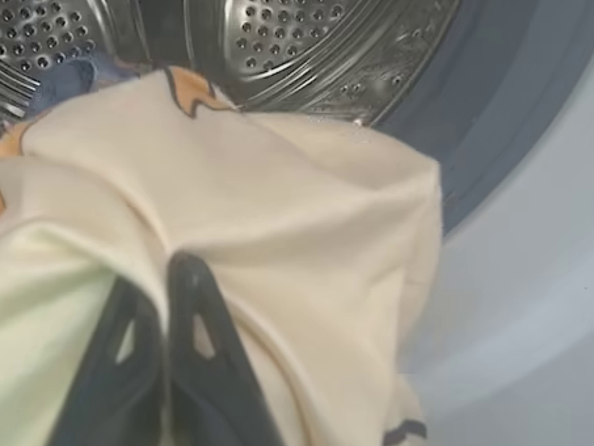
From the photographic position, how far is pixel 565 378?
310 mm

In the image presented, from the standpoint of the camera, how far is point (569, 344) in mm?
296

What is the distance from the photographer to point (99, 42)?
56.0cm

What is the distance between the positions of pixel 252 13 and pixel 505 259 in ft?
1.225

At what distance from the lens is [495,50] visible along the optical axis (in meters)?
0.234

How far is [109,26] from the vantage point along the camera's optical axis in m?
0.557

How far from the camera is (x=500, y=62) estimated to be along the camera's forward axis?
232 mm

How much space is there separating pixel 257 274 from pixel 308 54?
0.527 metres

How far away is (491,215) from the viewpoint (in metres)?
0.270

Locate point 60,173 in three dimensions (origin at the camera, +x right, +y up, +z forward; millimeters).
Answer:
(-37, 7, 96)

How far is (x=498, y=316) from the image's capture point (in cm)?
30.0

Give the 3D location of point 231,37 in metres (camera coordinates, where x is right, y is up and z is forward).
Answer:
(-0.060, 0.170, 0.581)

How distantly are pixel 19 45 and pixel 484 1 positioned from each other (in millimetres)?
452

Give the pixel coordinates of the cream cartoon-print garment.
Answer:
(248, 201)
